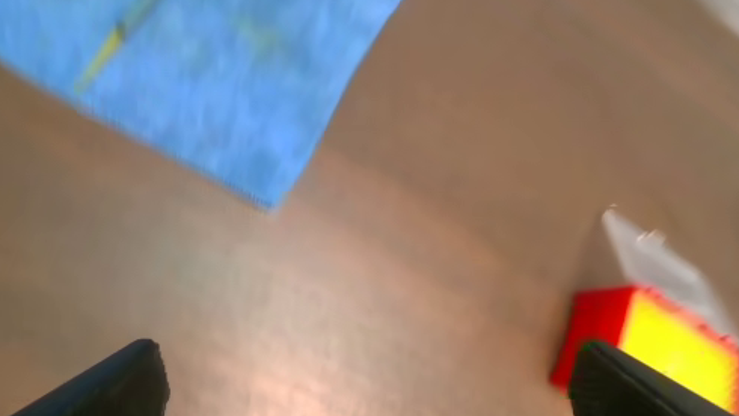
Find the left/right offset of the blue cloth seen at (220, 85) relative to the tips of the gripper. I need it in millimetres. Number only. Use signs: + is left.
112

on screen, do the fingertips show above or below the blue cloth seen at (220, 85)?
below

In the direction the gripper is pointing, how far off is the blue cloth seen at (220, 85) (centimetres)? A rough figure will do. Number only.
26

